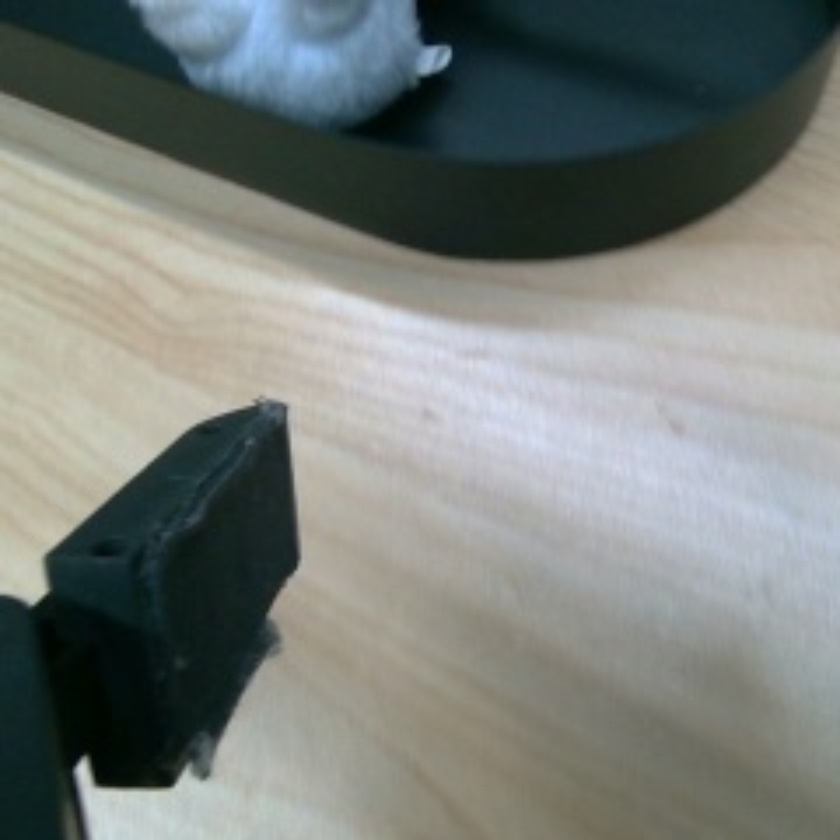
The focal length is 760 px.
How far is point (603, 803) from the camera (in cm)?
11.7
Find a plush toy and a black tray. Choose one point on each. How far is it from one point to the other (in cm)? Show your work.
Plush toy: pixel (309, 61), depth ~ 15.2 cm
Black tray: pixel (614, 110), depth ~ 18.0 cm
Difference across the image ~ 6.5 cm
Depth difference = 18.0 - 15.2 = 2.8 cm
Total distance = sqrt(difference across the image**2 + depth difference**2) = sqrt(6.5**2 + 2.8**2) = 7.1 cm
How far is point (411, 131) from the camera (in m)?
0.181
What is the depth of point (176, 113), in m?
0.161
